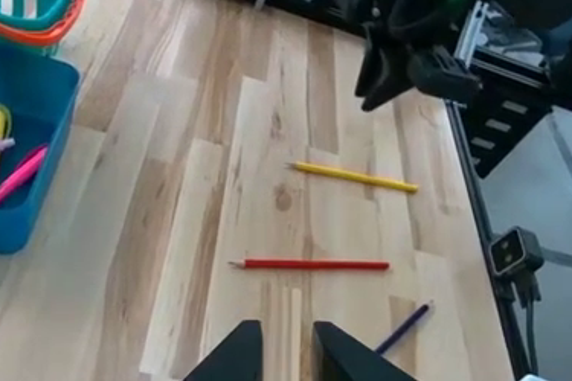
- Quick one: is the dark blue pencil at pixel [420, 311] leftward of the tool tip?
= Nope.
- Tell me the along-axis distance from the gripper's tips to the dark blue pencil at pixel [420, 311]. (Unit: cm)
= 35.8
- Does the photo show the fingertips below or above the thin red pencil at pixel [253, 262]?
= Below.
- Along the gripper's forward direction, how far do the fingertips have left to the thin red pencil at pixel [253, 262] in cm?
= 34.8
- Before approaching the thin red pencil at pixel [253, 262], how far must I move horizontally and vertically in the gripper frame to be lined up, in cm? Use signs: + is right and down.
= [-0.7, 10.9]
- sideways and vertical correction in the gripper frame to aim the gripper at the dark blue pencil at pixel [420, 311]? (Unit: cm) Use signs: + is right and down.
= [16.3, 16.5]
